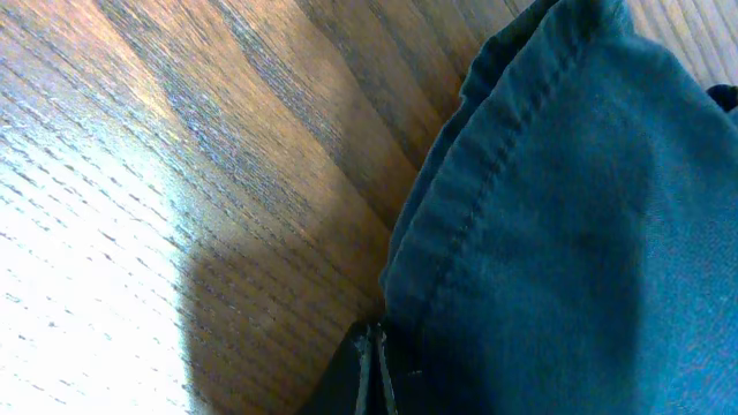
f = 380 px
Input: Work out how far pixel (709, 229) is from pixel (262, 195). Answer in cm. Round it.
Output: Approx. 12 cm
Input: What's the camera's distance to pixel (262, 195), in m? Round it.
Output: Approx. 0.09 m
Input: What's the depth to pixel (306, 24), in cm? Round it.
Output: Approx. 8 cm
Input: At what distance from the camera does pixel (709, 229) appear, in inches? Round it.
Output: Approx. 4 in
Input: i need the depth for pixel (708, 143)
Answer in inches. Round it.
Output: Approx. 4 in
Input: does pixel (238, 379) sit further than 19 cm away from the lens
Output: No
